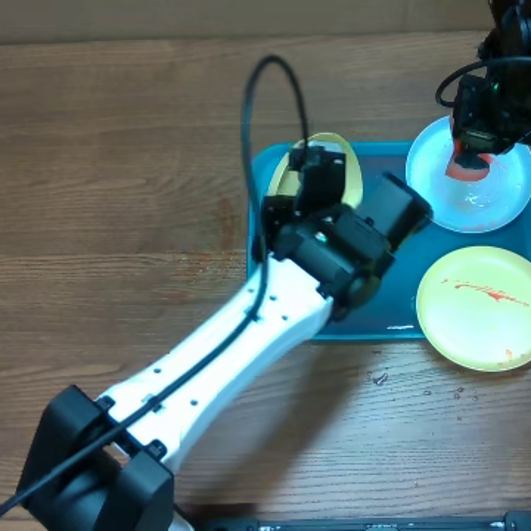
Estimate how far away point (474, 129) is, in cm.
72.5
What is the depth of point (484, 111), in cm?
72.4
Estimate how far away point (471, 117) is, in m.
0.728
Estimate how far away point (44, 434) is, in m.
0.424
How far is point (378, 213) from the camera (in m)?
0.590
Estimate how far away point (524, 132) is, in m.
0.739
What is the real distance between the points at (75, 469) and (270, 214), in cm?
30.3
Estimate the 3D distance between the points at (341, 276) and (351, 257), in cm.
2.2
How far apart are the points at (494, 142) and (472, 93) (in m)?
0.058
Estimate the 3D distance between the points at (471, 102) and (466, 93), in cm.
1.1
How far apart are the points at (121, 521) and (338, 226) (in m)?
0.298
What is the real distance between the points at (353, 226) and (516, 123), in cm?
24.0
